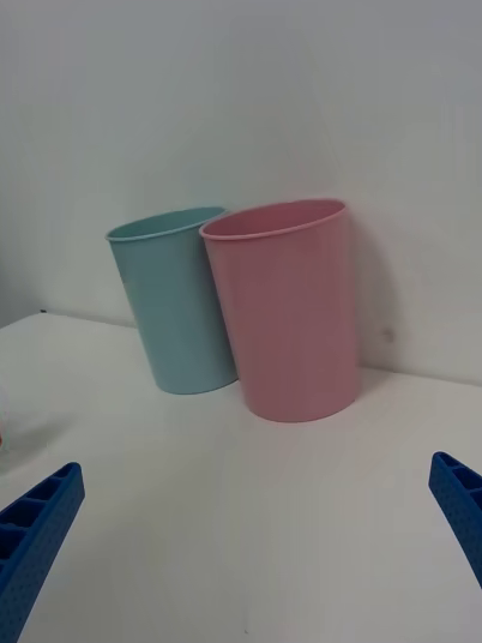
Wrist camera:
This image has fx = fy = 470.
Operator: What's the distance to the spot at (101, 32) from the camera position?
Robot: Estimated at 0.674 metres.
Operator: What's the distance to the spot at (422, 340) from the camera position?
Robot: Estimated at 0.562 metres.
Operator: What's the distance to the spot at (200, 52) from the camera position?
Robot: Estimated at 0.587 metres.
